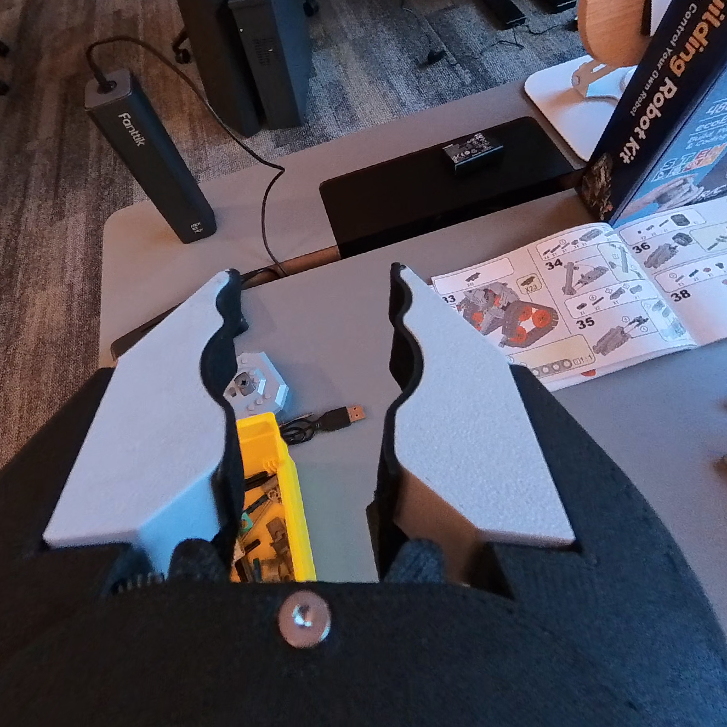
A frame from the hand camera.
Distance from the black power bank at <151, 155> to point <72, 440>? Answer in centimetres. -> Point <72, 440> and the black power bank at <151, 155> are 38.5 centimeters apart.
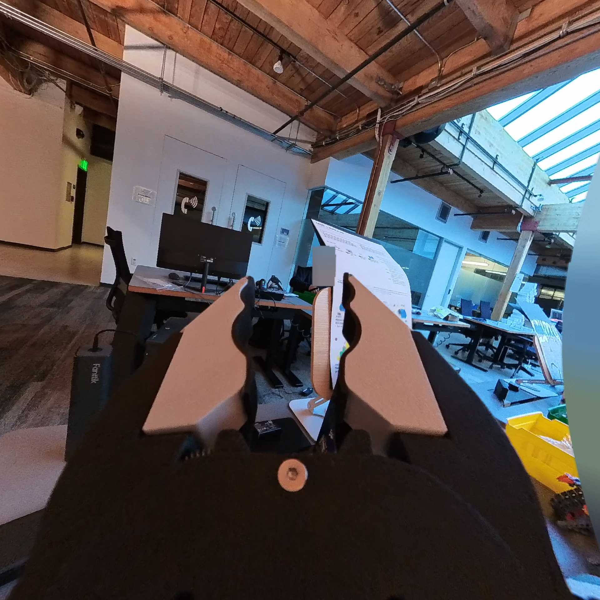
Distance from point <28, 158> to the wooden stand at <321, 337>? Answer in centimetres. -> The wooden stand at <321, 337> and point <28, 158> are 695.3 centimeters apart.
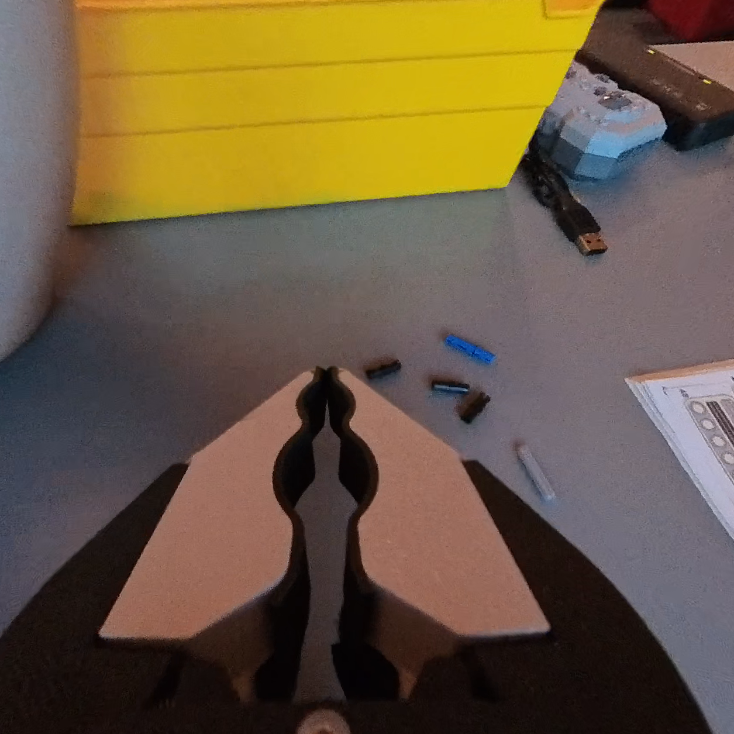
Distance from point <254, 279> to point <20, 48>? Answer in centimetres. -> Point <20, 48> and point <254, 279> are 12.8 centimeters apart.
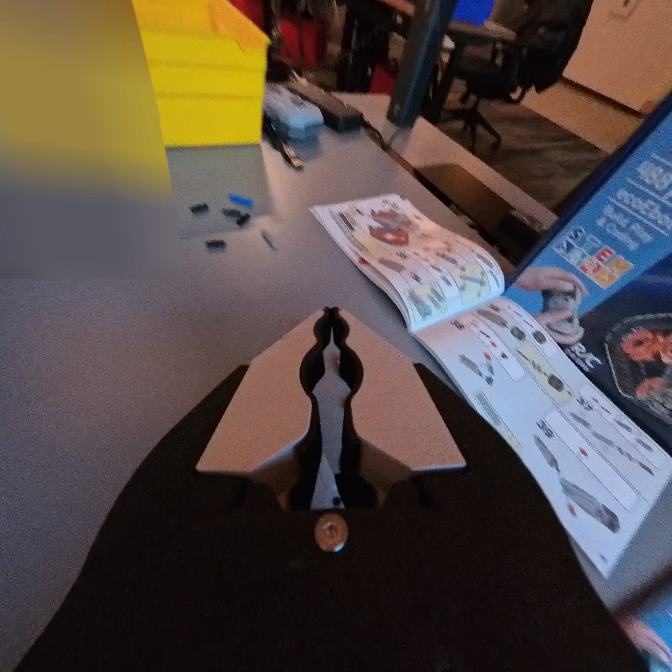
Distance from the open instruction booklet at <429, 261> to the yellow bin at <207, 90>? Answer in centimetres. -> The yellow bin at <207, 90> and the open instruction booklet at <429, 261> are 30.2 centimeters apart.
